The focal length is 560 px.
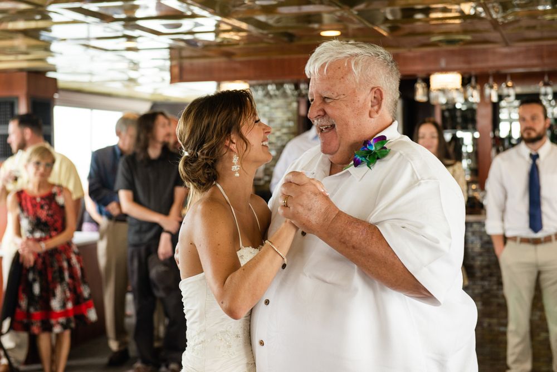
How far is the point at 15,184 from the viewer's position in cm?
475

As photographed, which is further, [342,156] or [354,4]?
[354,4]

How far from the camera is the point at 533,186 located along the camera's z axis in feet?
13.6

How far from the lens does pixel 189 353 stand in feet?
6.57

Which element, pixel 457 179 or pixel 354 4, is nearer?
pixel 354 4

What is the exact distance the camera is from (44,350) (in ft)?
13.9

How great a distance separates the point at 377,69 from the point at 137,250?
9.63ft

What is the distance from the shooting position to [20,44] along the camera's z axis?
503 centimetres

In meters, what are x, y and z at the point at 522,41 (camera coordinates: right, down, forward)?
(2.12, -1.25, 4.89)

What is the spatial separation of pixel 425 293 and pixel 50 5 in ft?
10.2

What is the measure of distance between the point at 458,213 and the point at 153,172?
9.96 feet

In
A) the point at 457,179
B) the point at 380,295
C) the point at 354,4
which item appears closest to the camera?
the point at 380,295

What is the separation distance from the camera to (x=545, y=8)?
3764 mm

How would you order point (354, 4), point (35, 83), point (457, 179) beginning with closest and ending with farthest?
1. point (354, 4)
2. point (457, 179)
3. point (35, 83)

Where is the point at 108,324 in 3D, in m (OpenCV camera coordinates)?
(-1.43, 1.16, 4.73)

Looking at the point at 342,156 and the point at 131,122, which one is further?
the point at 131,122

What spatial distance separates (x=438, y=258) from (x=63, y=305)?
11.3 ft

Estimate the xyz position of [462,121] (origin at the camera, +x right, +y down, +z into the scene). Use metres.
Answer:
(2.67, -0.94, 8.21)

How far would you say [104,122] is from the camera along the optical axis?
12438 mm

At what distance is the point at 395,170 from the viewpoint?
1698 millimetres

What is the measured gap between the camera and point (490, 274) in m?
4.80

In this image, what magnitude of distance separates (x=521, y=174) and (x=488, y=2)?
1.35 m

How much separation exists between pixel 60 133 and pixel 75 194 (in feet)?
23.2
